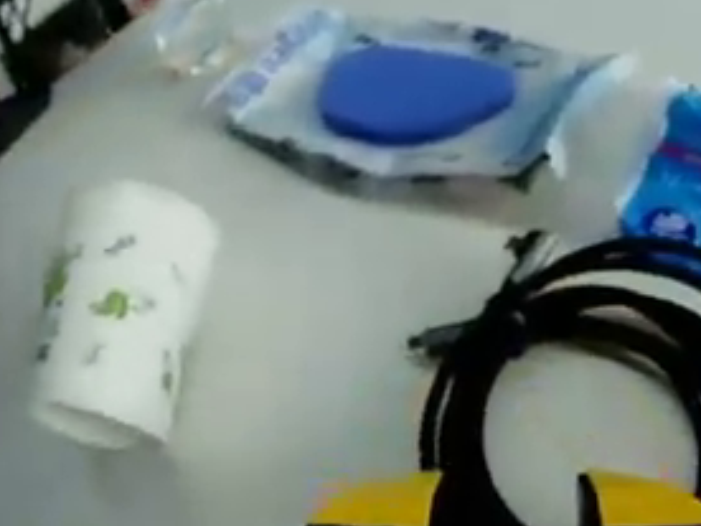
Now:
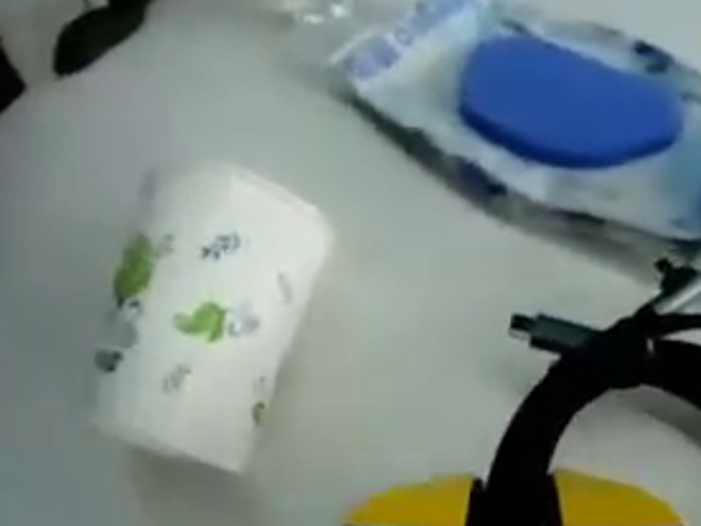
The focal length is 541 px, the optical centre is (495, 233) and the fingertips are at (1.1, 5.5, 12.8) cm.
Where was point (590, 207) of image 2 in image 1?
[430, 169]
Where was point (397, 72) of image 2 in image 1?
[266, 96]
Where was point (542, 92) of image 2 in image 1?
[390, 88]
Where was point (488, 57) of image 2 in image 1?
[343, 69]
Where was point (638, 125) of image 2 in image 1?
[476, 96]
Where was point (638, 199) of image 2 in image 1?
[475, 155]
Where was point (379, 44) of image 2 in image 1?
[250, 76]
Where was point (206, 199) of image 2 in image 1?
[105, 212]
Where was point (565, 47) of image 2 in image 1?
[410, 47]
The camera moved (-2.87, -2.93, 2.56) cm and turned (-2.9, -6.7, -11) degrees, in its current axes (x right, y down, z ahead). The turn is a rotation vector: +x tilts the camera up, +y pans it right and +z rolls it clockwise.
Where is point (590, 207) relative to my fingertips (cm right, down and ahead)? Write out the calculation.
In image 1: (430, 169)
Lens distortion: small
With the camera's turn undone = (430, 169) rotated by (2.9, 6.7, 11) degrees = (509, 136)
Disparity in x = 509 - 590 = -81 px
Pixels from centre = 509 - 495 = 14 px
Depth = (focal length · move right - pixels from centre · move ahead) / disparity = (541 · (-2.87) - 14 · 2.56) / (-81) = (-1552.67 - 35.84) / (-81) = -1588.51 / (-81) = 19.6 cm
Right of the camera = (x - centre x) · depth / focal length = (590 - 495) · 19.6 / 541 = 3.4 cm
Down from the camera = (y - centre y) · depth / focal length = (207 - 233) · 19.6 / 541 = -0.9 cm
Offset = (right, down, depth) - fingertips = (3.4, -0.9, 19.6) - (1.1, 5.5, 12.8) = (2.3, -6.4, 6.8) cm
Is that point where the fingertips would close? no
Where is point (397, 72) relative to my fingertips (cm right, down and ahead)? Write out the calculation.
In image 1: (266, 96)
Lens distortion: too large to triangulate
Depth by eye ≈ 26.1 cm
Right of the camera ≈ -5.0 cm
Down from the camera ≈ -8.1 cm
Offset = (right, down, depth) - fingertips = (-5.0, -8.1, 26.1) - (1.1, 5.5, 12.8) = (-6.1, -13.6, 13.3) cm
Is that point where the fingertips would close? no
